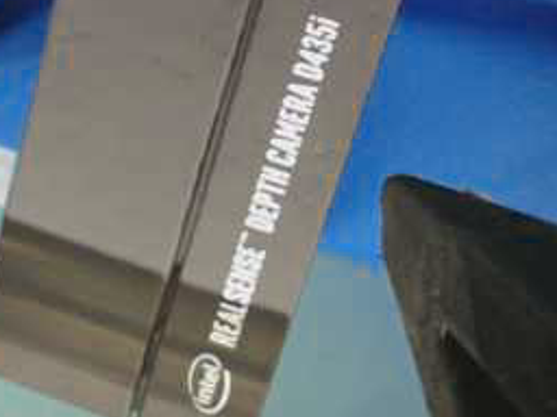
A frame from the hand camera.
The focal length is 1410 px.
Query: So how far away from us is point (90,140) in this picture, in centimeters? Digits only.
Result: 23.0
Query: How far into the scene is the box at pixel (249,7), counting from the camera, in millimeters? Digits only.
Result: 217
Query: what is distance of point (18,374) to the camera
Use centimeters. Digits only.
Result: 25.0
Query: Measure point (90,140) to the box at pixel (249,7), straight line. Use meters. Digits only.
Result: 0.035
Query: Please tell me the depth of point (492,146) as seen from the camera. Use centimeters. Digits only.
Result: 31.5
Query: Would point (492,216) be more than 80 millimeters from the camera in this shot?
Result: Yep
